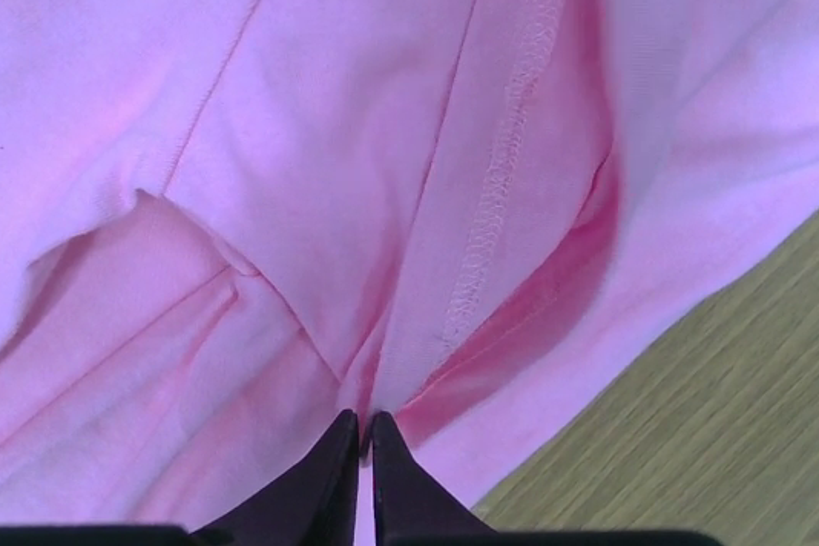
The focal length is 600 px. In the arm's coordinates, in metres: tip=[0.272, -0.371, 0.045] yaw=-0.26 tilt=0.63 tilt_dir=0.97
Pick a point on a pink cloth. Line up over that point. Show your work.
Pink cloth: at (212, 210)
Where the gripper would land: (353, 402)
Error right in the image ~ -0.032 m
Error up in the image ~ 0.053 m
Image right, in the arm's axes = (cos(yaw), sin(yaw)) = (cos(-0.26), sin(-0.26)) = (0.966, -0.257)
Image up, in the arm's axes = (-sin(yaw), cos(yaw)) = (0.257, 0.966)
Move = error right * image right + error up * image up = -0.032 * (0.966, -0.257) + 0.053 * (0.257, 0.966) = (-0.017, 0.059) m
New position = tip + move = (0.272, -0.371) + (-0.017, 0.059) = (0.255, -0.312) m
Length of the move = sqrt((-0.017)**2 + 0.059**2) = 0.061 m
Already lined up (within 0.02 m)? 0.061 >= 0.02, so no
